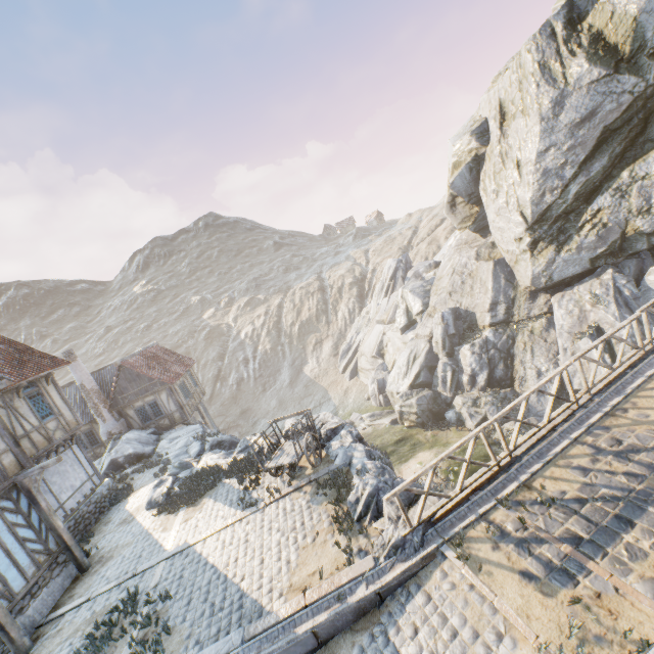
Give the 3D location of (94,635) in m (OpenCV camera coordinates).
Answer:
(-6.04, 8.01, 8.50)

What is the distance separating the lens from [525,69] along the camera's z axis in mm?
18750

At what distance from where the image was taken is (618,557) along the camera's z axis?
524 centimetres

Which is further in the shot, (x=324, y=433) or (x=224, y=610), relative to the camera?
(x=324, y=433)

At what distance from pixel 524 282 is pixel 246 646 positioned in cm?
2451

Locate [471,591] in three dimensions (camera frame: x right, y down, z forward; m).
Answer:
(2.55, 4.66, 5.77)

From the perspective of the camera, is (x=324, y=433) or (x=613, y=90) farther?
(x=613, y=90)

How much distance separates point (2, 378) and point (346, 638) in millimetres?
13382

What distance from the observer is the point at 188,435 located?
1992cm

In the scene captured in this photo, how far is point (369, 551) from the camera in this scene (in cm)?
741

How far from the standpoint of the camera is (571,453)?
24.4 feet

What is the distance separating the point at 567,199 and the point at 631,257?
4.81m

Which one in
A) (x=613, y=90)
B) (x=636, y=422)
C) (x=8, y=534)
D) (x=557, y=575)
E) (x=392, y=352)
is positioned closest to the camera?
(x=557, y=575)

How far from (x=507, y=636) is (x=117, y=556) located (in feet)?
41.1

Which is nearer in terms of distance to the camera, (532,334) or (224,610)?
(224,610)

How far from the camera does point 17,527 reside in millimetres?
10477

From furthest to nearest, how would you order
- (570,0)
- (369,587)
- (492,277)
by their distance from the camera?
(492,277) > (570,0) > (369,587)

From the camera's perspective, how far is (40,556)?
35.2ft

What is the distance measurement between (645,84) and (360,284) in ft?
143

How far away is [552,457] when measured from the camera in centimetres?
748

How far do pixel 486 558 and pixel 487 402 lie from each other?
18727 mm

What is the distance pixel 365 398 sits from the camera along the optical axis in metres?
36.2

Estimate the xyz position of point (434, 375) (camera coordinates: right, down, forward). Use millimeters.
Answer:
(9236, 4159, 28016)
